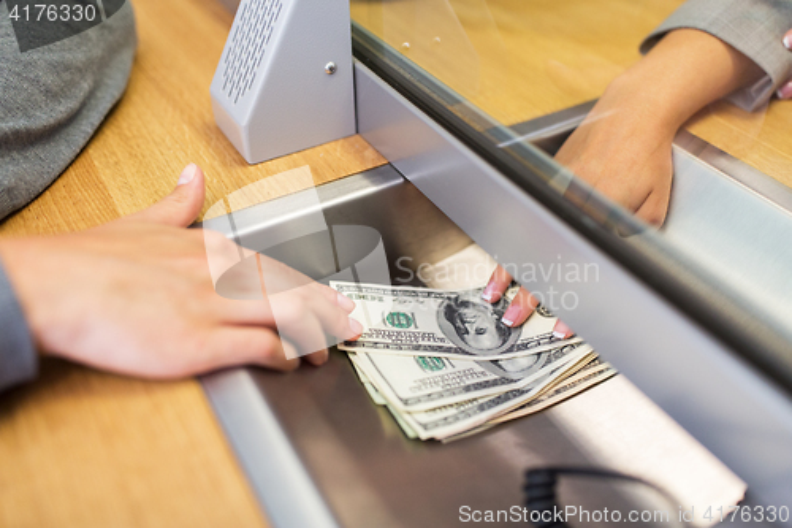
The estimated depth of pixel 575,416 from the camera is 12.2 inches.
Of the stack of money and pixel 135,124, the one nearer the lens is the stack of money.
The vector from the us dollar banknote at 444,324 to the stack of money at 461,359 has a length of 1.1 inches.
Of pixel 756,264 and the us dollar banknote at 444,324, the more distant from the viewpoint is the us dollar banknote at 444,324.
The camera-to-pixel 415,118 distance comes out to 13.5 inches.
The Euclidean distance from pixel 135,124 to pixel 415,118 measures 8.1 inches.
